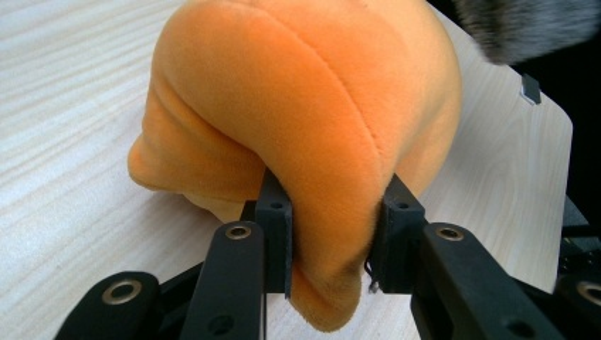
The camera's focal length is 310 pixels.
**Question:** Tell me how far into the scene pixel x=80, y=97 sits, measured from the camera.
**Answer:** 16.2cm

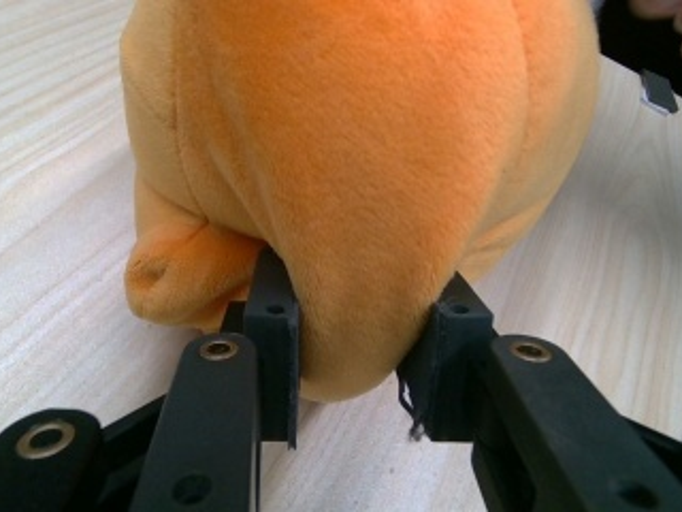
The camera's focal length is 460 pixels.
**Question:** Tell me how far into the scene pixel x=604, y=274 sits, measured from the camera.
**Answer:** 21.3cm

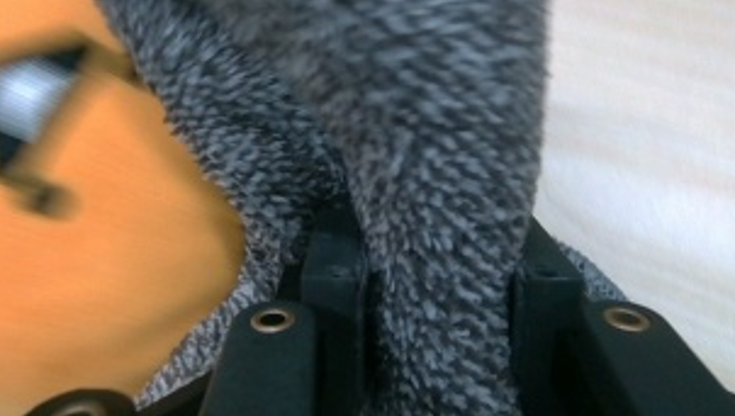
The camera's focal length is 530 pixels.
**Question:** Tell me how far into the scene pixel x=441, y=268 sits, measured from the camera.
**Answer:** 7.6cm

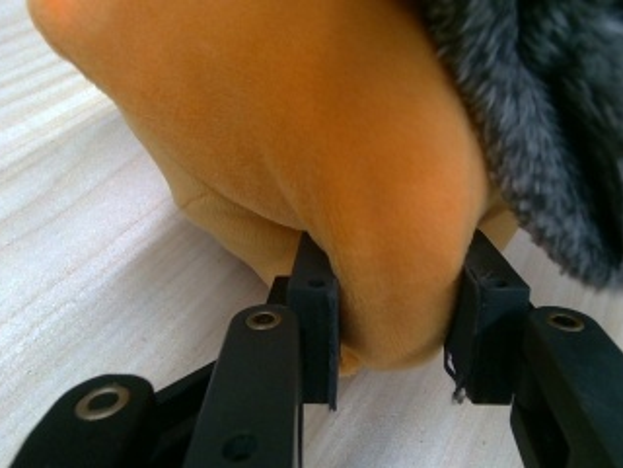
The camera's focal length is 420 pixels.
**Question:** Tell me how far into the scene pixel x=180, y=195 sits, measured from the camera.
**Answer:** 11.0cm

